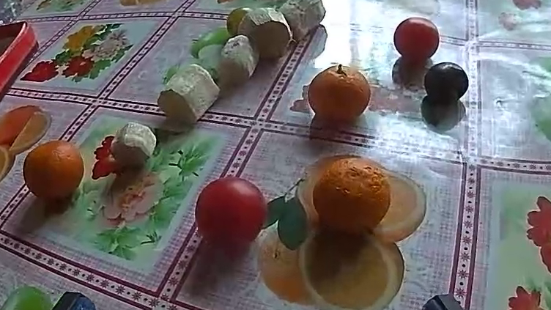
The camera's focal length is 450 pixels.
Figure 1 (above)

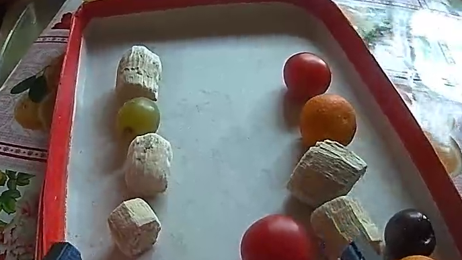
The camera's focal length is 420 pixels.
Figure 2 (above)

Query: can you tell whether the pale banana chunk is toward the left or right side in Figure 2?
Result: right
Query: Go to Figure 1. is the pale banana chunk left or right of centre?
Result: left
